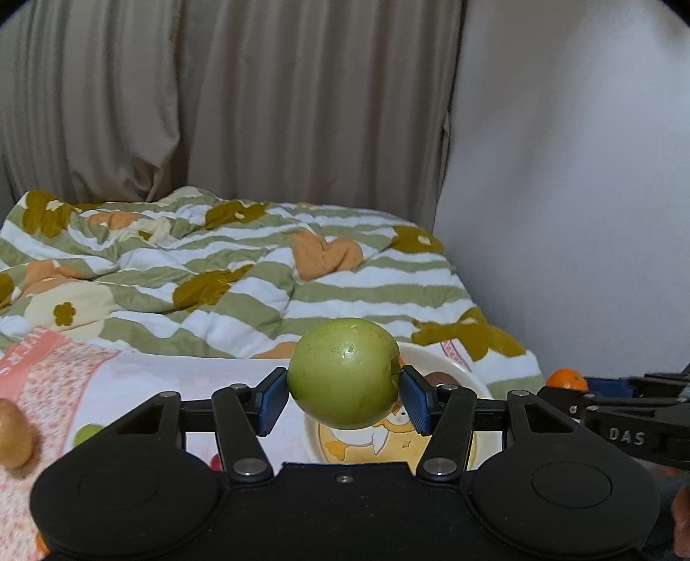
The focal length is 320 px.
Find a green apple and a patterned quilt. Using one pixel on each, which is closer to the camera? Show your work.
Green apple: pixel (343, 373), depth ≈ 12.6 cm
Patterned quilt: pixel (192, 273), depth ≈ 76.8 cm
Compare the depths: 12.6 < 76.8
Closer to the camera: green apple
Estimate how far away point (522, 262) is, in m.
0.84
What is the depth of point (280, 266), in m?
0.78
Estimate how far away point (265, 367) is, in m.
0.38
